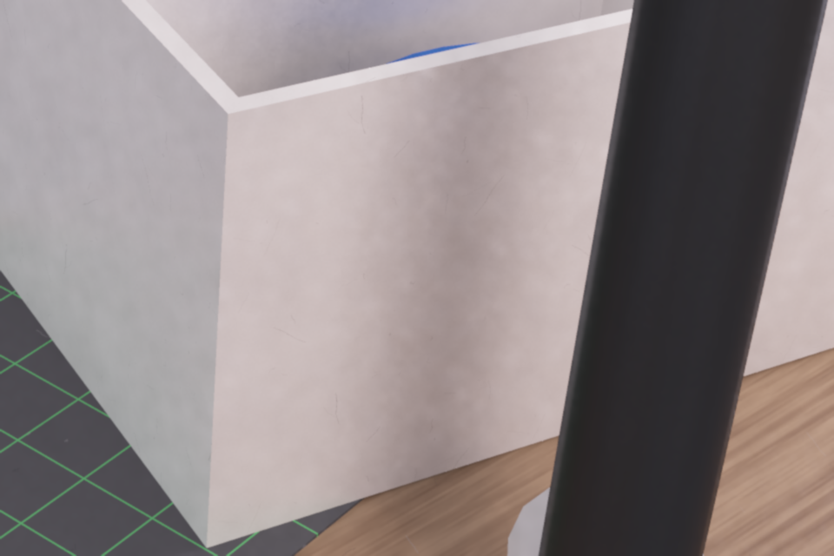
the surface at x=780, y=62 vs the surface at x=80, y=46 nearer	the surface at x=780, y=62
the surface at x=353, y=321 camera range	1009 mm
viewer distance to the surface at x=612, y=411	758 mm
the surface at x=760, y=77 → the surface at x=437, y=312 length	368 mm
the surface at x=147, y=210 vs the surface at x=760, y=77 closest	the surface at x=760, y=77
the surface at x=437, y=312 depth estimate	1033 mm
distance from the surface at x=612, y=411 to the surface at x=80, y=46	366 mm
